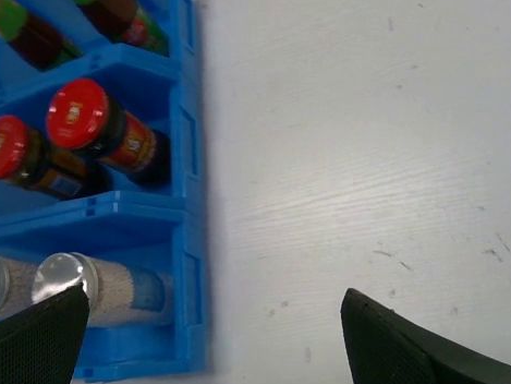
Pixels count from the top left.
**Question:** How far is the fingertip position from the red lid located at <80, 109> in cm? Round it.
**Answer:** 30 cm

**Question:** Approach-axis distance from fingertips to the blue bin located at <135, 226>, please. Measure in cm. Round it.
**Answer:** 20 cm

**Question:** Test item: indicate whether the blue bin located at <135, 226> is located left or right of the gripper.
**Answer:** Left

